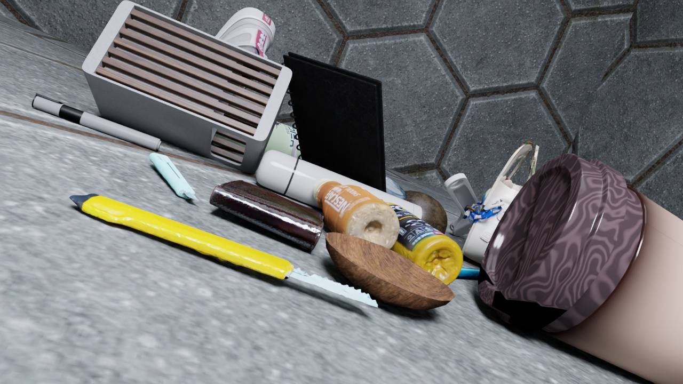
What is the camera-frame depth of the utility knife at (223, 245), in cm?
31.9
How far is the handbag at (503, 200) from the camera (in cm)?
74.9
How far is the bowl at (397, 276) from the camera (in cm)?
39.0
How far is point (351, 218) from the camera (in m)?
0.515
